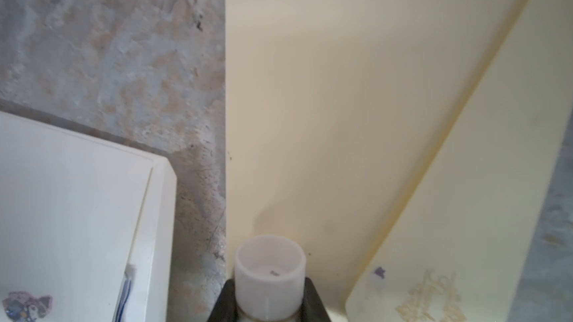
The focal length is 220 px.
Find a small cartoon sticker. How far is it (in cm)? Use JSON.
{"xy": [25, 308], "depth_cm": 12.1}
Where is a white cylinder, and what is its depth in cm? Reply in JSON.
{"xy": [268, 305], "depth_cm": 7.0}
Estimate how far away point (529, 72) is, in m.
0.072
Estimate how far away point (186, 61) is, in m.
0.084
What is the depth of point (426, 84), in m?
0.076
